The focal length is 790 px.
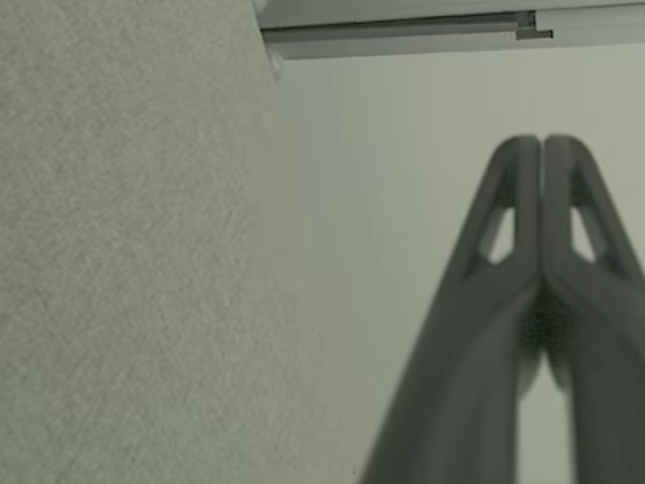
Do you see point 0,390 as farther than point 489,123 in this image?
No

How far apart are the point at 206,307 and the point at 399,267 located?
57.2cm

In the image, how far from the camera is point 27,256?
0.832 ft

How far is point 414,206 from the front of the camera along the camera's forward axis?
858 mm

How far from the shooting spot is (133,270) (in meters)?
0.30

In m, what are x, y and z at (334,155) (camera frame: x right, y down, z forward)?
(0.012, -0.091, 0.849)

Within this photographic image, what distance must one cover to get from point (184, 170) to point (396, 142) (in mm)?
500

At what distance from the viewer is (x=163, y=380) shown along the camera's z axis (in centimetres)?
32.0

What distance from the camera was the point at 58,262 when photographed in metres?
0.27

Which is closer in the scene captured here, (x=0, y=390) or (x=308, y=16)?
(x=0, y=390)

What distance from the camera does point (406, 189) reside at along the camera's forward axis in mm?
848

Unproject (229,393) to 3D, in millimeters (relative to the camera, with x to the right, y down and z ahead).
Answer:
(-36, 62, 370)

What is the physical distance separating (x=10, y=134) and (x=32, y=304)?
0.157 feet

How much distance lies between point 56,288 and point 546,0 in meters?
0.55

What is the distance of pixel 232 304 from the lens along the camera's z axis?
376mm

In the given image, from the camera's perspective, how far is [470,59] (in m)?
0.74

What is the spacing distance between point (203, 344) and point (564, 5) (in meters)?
0.49

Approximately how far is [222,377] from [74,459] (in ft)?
0.32

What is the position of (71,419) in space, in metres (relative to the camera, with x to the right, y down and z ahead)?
(-0.071, 0.050, 0.273)

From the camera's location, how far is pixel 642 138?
2.415 ft
